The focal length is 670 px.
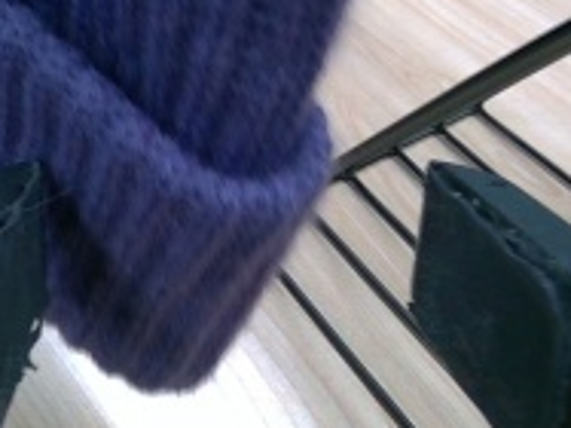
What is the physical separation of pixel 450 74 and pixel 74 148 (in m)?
0.32

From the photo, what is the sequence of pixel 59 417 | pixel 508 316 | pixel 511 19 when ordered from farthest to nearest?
pixel 511 19 > pixel 59 417 > pixel 508 316

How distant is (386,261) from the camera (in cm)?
31.1

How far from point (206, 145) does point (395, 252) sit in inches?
8.48

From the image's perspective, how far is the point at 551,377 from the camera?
0.252 feet

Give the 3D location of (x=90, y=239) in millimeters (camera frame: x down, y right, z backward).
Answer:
(5, -38, -124)

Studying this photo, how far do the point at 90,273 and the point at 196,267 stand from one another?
26mm

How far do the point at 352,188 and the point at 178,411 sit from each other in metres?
0.14

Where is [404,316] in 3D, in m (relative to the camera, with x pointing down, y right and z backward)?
(0.042, 0.048, -0.292)

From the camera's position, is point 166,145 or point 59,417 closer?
point 166,145

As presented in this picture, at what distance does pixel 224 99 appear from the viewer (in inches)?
4.16

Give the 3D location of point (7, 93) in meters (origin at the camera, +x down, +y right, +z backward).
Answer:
(-0.022, -0.051, -0.116)

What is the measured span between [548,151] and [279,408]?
20.4cm

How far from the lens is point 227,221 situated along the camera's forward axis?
0.11m

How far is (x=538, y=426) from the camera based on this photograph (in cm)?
8.0

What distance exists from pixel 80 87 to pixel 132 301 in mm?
43

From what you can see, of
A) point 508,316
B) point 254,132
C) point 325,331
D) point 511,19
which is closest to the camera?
point 508,316

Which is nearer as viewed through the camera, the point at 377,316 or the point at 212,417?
the point at 212,417

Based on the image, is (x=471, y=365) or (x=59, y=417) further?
(x=59, y=417)

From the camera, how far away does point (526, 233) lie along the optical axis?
83 millimetres

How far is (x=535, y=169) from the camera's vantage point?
358 mm

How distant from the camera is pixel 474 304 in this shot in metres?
0.09

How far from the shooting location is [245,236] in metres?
0.11
